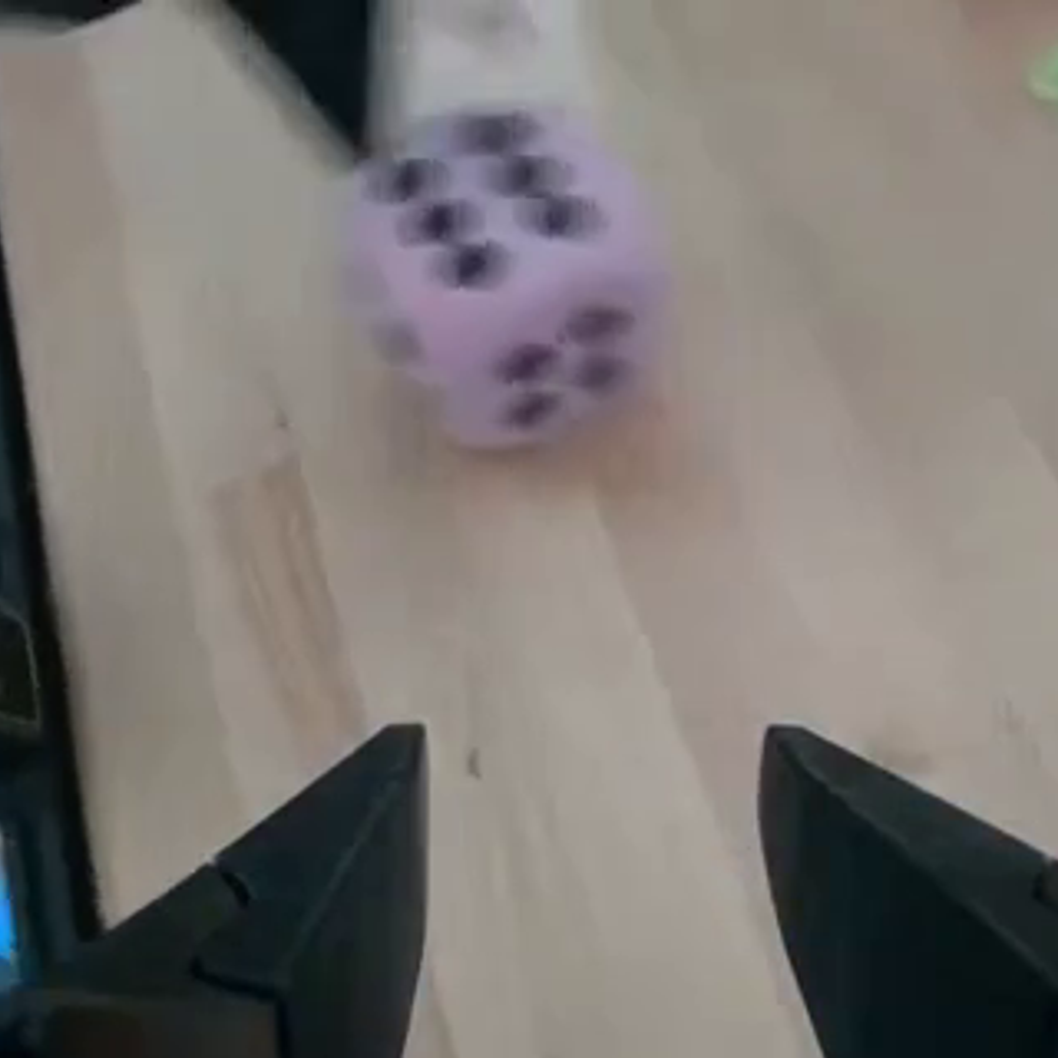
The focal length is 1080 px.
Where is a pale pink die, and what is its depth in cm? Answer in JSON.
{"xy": [507, 285], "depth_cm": 30.2}
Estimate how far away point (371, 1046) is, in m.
0.080
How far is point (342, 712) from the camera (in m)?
0.349
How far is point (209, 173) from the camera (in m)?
0.439
